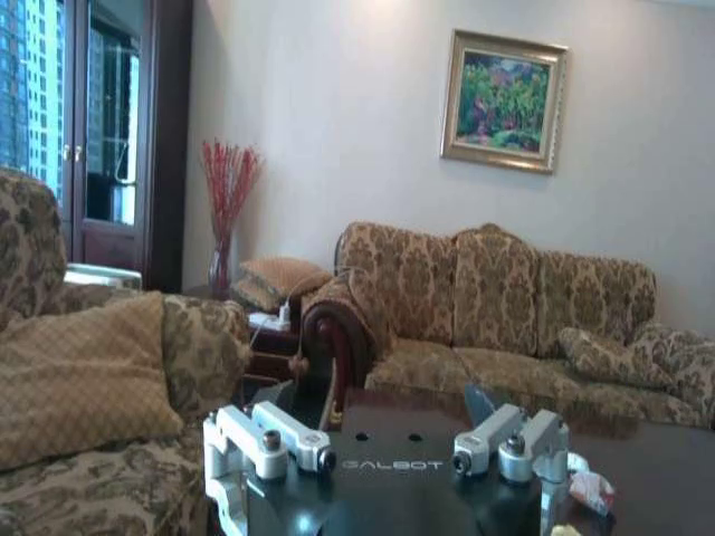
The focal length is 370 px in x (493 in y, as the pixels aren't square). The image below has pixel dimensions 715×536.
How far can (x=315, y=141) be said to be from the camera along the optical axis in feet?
8.55

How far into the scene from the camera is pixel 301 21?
2563mm

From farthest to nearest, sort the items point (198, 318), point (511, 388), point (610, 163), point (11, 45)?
point (610, 163), point (11, 45), point (511, 388), point (198, 318)

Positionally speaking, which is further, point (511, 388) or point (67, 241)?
point (67, 241)

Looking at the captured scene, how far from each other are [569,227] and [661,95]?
3.097ft

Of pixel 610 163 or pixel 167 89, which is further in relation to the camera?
pixel 610 163

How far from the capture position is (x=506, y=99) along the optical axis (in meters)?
2.58

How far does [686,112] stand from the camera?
258.0 cm

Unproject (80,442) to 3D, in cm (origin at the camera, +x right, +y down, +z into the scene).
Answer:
(-68.8, 31.8, 87.5)

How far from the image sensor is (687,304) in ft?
8.60

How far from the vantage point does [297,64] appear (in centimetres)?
257.9

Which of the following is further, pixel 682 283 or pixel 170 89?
pixel 682 283

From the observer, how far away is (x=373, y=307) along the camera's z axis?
186.7 cm

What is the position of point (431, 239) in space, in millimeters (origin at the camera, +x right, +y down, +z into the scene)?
(455, -150, 2394)

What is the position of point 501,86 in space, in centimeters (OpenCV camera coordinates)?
(98.4, -97.7, 257.0)

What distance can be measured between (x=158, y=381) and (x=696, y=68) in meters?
3.57

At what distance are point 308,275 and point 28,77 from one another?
197.4 cm

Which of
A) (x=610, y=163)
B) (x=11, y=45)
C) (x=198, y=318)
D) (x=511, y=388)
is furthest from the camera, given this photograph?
(x=610, y=163)

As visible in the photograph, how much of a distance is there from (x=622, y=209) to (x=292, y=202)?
7.894ft

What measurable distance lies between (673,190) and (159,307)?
329.0cm

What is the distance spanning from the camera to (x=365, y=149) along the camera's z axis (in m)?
2.61

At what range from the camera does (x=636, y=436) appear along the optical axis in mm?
1221

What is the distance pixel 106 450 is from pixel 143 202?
1.64 metres
